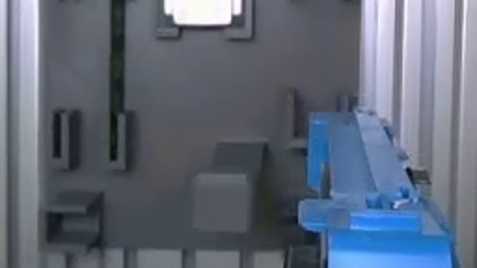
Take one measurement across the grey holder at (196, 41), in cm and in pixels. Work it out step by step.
Physical size ≈ 20.7 cm
Edges: (43, 85), (356, 85)
Size in the image = 356 - 43 = 313 px
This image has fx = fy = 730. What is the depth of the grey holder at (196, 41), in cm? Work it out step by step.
Depth = focal length × physical size / size in the image = 730 × 20.7 / 313 = 48.3 cm
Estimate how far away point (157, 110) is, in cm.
48.1
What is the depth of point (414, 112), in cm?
49.1
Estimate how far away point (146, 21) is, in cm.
47.6
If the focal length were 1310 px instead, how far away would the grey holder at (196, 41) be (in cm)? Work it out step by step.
Depth = focal length × physical size / size in the image = 1310 × 20.7 / 313 = 86.6 cm
